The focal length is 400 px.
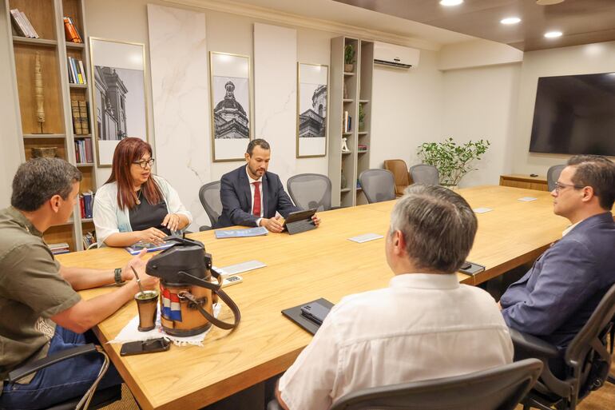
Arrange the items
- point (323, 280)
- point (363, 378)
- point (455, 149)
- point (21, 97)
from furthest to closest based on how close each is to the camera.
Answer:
point (455, 149) → point (21, 97) → point (323, 280) → point (363, 378)

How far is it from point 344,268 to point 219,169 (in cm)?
333

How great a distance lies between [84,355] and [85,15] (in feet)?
12.1

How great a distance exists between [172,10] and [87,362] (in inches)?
156

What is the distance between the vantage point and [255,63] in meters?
4.94

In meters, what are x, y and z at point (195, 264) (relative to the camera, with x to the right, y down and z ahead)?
(-0.33, 0.18, 1.19)

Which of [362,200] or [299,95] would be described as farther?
[362,200]

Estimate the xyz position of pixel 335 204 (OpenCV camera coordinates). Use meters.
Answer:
(0.40, -0.01, 5.93)

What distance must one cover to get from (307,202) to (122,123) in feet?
6.99

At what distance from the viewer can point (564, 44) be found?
5434 mm

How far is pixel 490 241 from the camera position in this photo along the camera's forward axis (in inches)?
95.7

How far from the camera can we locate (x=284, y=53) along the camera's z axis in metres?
5.15

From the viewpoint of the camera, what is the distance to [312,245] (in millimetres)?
2266

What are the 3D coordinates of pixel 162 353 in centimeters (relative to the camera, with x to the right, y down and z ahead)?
(-42, 43, 116)

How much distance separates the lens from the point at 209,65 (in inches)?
182

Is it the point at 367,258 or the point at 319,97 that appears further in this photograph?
the point at 319,97

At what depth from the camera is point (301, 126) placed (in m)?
5.52

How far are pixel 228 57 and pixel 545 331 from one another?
171 inches

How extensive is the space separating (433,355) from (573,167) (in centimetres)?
146

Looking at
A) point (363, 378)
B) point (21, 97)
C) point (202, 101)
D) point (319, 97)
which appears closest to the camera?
point (363, 378)

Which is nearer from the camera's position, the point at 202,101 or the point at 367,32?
the point at 202,101

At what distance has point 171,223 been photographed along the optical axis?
2500mm

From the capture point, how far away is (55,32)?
356 centimetres
